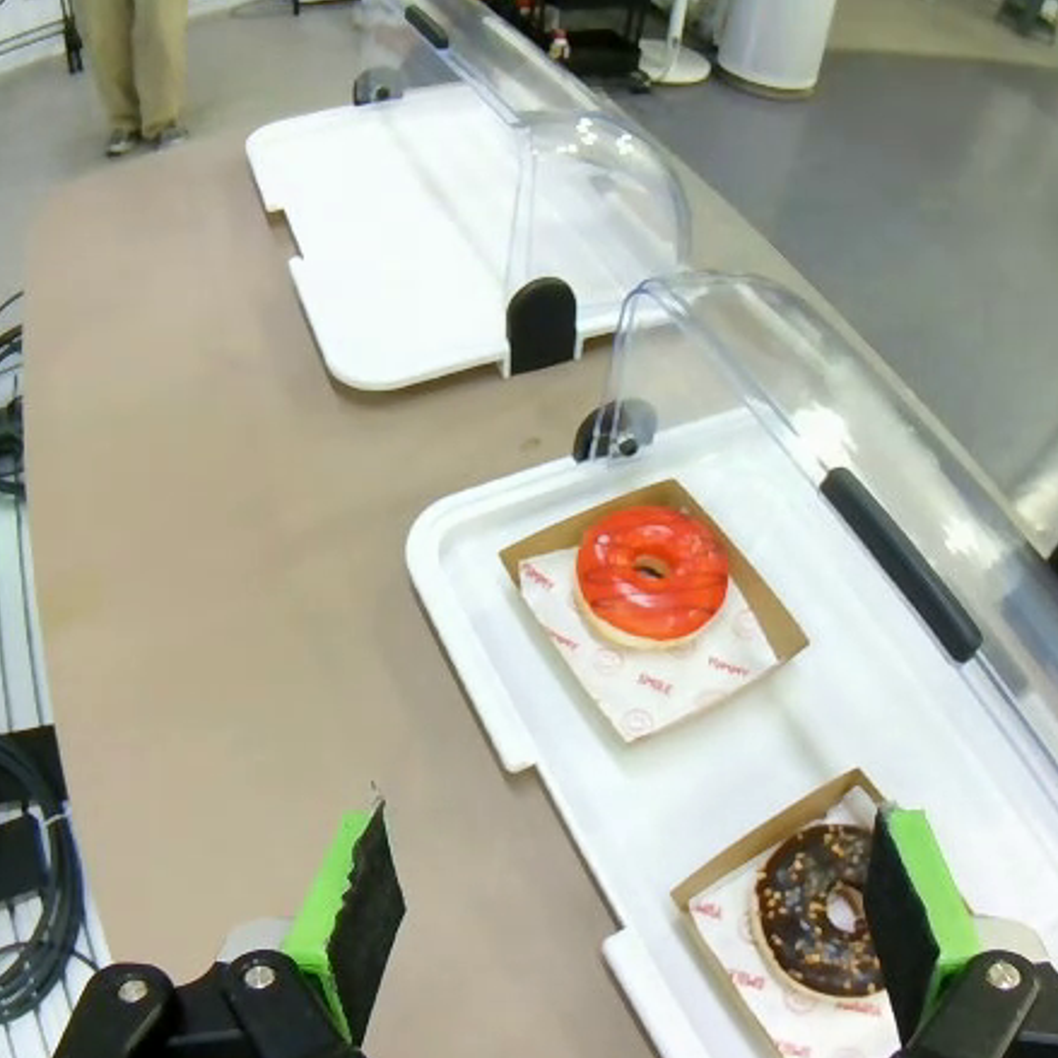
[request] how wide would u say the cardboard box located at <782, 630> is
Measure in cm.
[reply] Just about 12.5cm.
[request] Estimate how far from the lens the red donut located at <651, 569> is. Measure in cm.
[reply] Estimated at 50.9cm.
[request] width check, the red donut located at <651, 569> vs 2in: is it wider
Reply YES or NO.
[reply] YES
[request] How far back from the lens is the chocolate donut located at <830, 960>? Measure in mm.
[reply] Its depth is about 393mm.
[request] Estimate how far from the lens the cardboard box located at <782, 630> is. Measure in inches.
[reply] Somewhere near 19.7in.
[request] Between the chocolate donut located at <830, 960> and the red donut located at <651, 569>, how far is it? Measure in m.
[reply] It's about 0.240m.
